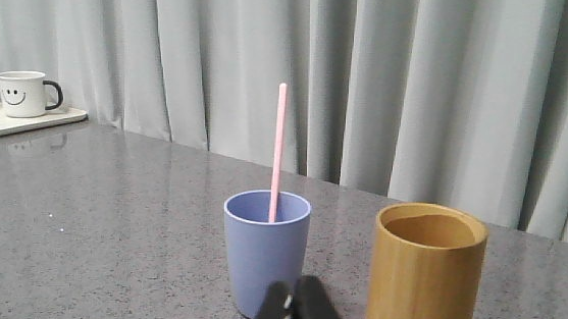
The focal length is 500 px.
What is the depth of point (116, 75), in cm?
105.3
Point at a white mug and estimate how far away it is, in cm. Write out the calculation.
Location: (20, 87)
Opposite edges: (30, 71), (30, 116)
Size in the image = 116 - 71 = 45 px
True size ~ 9.9 cm
Depth = focal length * true size / size in the image = 500 * 9.9 / 45 = 110.0 cm
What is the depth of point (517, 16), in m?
0.624
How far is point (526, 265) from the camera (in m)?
0.591
